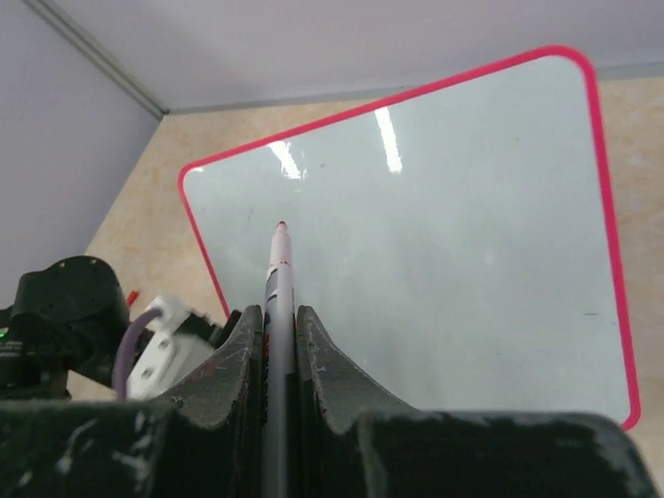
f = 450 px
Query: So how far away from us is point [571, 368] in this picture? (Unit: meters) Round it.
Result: 0.33m.
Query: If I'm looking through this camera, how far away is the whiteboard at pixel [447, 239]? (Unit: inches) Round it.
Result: 13in.
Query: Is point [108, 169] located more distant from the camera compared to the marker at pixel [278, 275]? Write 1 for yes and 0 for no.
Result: 1
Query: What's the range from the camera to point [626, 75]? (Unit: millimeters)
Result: 513mm.
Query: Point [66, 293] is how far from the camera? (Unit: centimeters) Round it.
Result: 29cm.
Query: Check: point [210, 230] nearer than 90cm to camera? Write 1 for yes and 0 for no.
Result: 1
